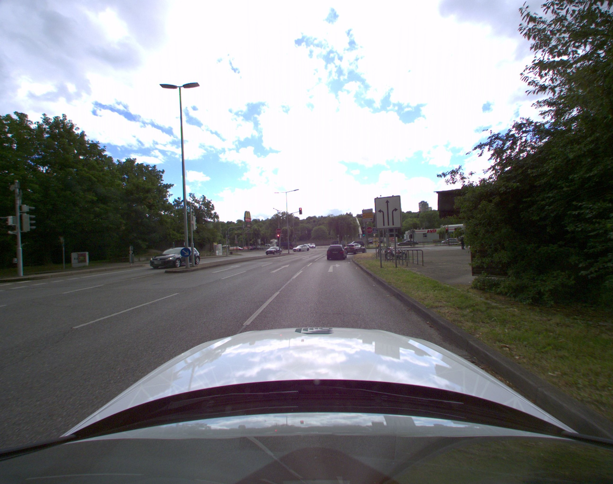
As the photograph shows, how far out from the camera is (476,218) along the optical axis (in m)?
5.52

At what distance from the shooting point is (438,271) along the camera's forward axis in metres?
9.74

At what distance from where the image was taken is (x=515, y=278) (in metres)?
5.03

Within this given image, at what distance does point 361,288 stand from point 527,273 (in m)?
4.04

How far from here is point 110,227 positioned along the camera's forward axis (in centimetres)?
2297

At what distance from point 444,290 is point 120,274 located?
16.0m

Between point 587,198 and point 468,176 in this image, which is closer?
point 587,198

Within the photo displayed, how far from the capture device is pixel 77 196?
21.2 meters

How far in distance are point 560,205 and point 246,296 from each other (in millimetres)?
7506

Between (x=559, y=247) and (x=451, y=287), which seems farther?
(x=451, y=287)

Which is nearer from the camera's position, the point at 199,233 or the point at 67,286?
the point at 67,286

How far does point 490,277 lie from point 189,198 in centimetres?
4156

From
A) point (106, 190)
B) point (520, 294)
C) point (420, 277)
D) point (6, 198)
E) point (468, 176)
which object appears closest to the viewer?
point (520, 294)

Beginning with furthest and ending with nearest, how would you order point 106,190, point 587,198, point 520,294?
point 106,190, point 520,294, point 587,198

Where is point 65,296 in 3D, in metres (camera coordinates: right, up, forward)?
(-7.87, -1.78, 7.36)

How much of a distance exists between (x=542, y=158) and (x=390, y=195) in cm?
681

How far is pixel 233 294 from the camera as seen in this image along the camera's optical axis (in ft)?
22.9

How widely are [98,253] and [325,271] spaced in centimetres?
4084

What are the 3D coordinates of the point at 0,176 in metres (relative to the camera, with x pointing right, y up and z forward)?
(-27.04, 5.50, 20.00)

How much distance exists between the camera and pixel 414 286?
665 cm

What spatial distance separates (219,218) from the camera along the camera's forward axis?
4054 centimetres

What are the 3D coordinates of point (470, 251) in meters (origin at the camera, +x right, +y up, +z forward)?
(4.04, -0.26, 5.80)

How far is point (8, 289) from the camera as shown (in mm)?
9109
